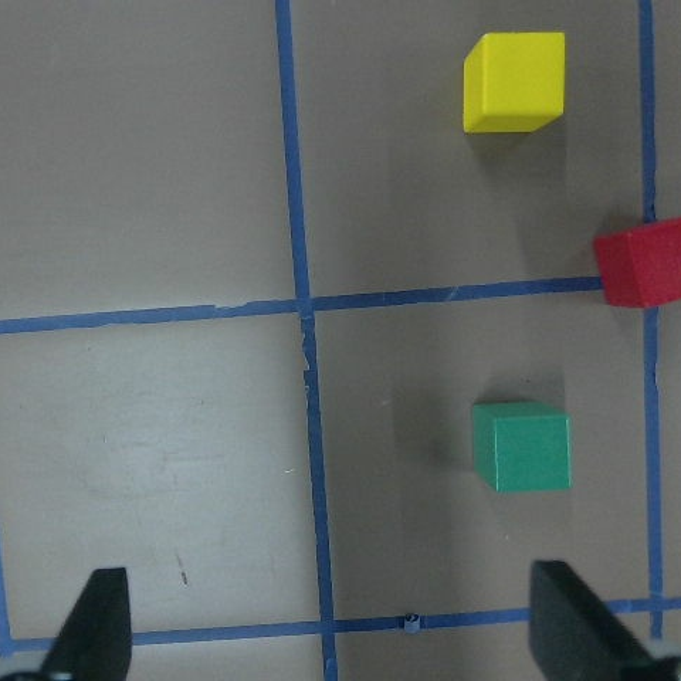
The gripper is lined up with the yellow block seen at [514, 70] once it moves 0.132m to the right and 0.195m up.
Relative to my fingers, the green block seen at [522, 454] is on my right.
